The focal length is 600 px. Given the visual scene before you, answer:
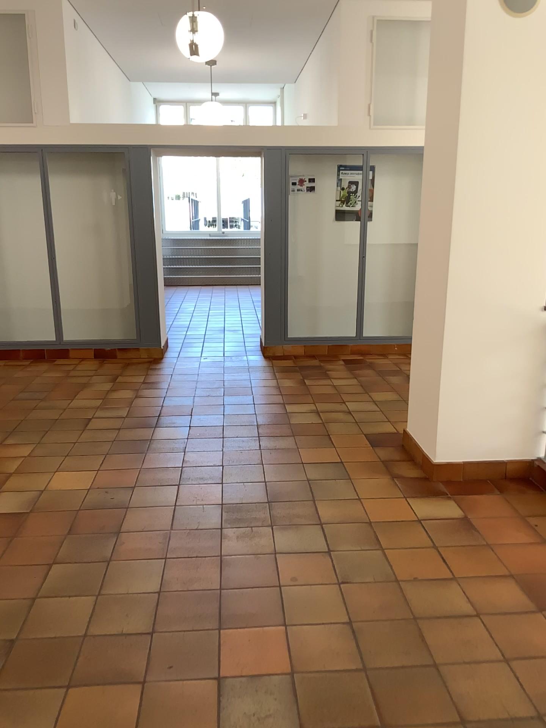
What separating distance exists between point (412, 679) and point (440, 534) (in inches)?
38.8

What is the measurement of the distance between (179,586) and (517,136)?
276 cm

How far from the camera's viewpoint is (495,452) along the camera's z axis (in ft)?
11.7

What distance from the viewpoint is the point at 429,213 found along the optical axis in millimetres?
3336

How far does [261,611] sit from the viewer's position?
7.84 ft

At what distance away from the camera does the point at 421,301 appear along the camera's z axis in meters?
3.56

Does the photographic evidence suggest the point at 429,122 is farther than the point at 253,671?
Yes

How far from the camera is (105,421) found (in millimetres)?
4418

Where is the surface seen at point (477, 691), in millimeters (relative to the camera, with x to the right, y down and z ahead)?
(685, 1115, 2008)

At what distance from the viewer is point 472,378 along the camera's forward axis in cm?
344

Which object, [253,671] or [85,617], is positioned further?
[85,617]

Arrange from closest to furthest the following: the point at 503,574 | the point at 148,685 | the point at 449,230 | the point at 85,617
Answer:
the point at 148,685 → the point at 85,617 → the point at 503,574 → the point at 449,230

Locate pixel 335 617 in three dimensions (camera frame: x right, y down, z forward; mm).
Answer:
(249, 1020, 2357)

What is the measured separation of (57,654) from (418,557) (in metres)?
1.56

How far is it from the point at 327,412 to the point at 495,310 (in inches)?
66.3

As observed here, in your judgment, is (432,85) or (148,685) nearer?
(148,685)

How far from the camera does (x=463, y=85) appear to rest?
3.04 m

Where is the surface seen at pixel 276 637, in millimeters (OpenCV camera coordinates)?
(15, 1048, 2250)

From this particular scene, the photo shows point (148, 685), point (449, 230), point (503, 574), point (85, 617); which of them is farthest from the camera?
point (449, 230)

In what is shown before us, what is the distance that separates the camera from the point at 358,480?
352cm

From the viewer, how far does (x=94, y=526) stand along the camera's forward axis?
3.01 metres

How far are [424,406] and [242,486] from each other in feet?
3.99

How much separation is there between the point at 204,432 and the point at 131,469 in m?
0.71
